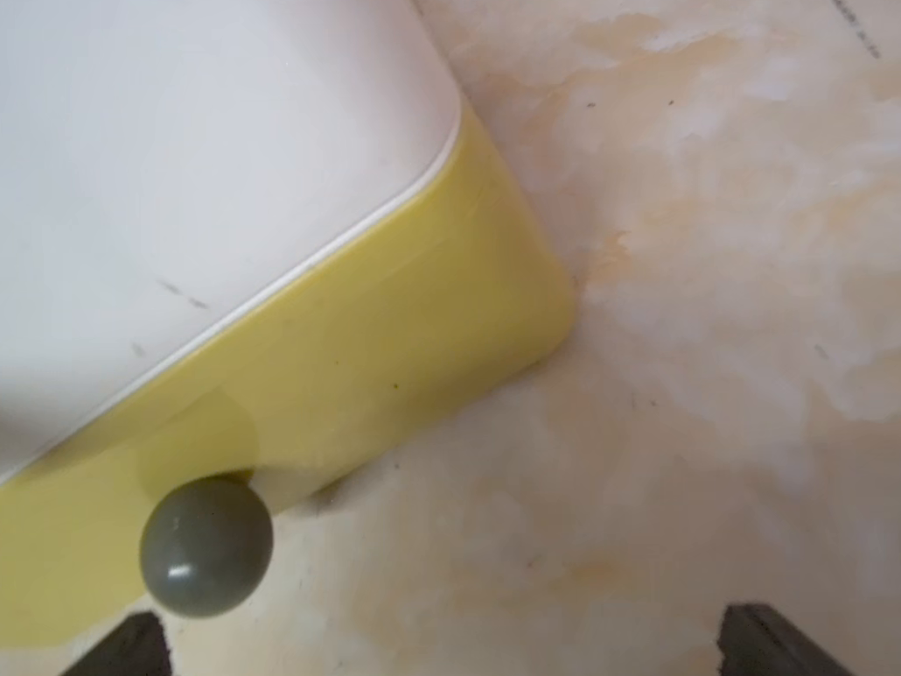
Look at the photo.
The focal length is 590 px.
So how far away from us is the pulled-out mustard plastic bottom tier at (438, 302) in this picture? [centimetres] 11.2 centimetres
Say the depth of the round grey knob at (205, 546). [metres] 0.127 metres
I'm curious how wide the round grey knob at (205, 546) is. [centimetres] 2.8 centimetres
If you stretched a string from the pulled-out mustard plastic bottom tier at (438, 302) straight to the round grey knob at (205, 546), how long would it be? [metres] 0.072 metres
